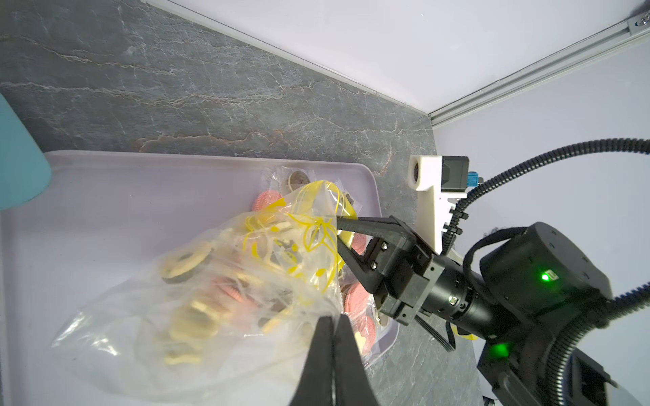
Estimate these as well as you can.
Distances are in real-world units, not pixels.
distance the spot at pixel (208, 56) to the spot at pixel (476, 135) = 60 centimeters
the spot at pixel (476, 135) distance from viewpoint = 58 centimeters
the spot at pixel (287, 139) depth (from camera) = 30 centimeters
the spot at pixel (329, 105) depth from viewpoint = 37 centimeters
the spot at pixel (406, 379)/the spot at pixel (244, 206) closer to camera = the spot at pixel (244, 206)
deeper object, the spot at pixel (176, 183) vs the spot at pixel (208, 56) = the spot at pixel (208, 56)
